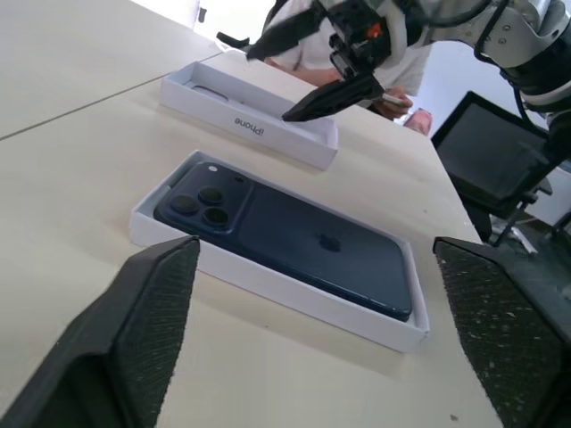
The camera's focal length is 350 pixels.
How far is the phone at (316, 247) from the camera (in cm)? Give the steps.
Actual size ≈ 16.6 cm
Opposite edges: (174, 186), (409, 288)
Apparent size = sqrt((409 - 174)^2 + (288 - 186)^2) = 256 px
Depth = focal length * actual size / apparent size = 350 * 16.6 / 256 = 22.7 cm
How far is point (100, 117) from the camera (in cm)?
29.6
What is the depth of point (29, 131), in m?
0.24
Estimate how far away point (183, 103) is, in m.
0.35
